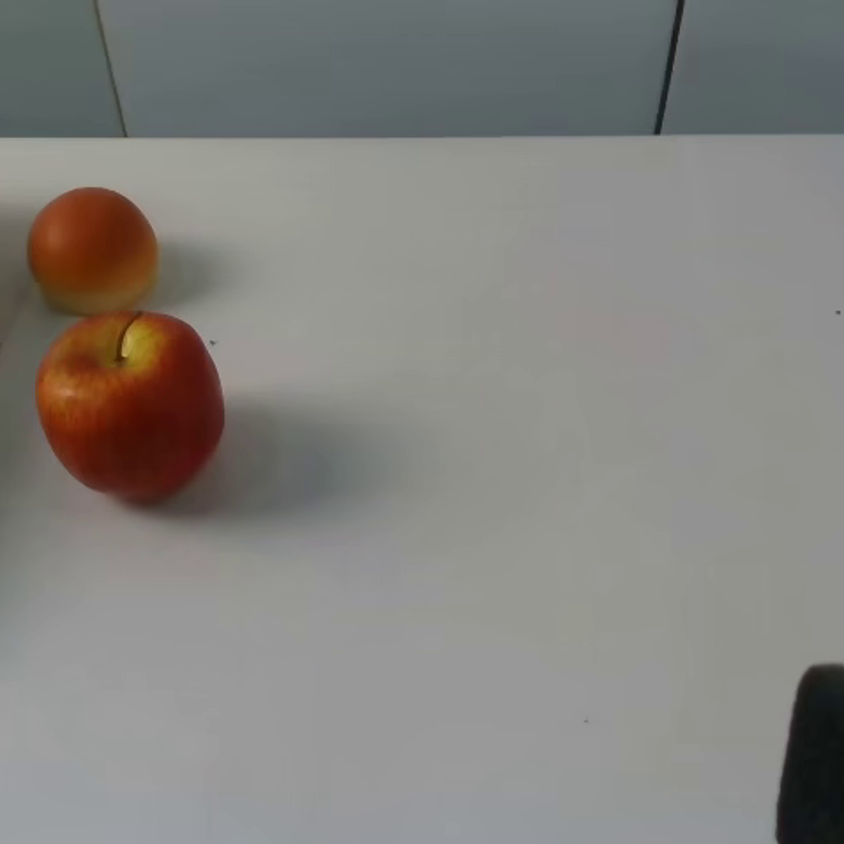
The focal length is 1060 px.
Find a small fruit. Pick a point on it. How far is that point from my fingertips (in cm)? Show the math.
Where the fingertips would meet: pixel (369, 704), depth ~ 12.0 cm
Small fruit: pixel (94, 248), depth ~ 54.2 cm
Ahead = object depth - fingertip depth = 54.2 - 12.0 = 42.2 cm
Right of the fingertips ~ -12.3 cm
Down from the fingertips ~ -12.4 cm
Distance = sqrt(ahead**2 + right**2 + down**2) = sqrt(42.2**2 + (-12.3)**2 + (-12.4)**2) = 45.7 cm
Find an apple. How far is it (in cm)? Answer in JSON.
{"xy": [129, 403], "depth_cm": 42.5}
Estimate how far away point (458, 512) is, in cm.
45.7
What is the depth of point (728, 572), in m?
0.43
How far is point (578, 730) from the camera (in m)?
0.38
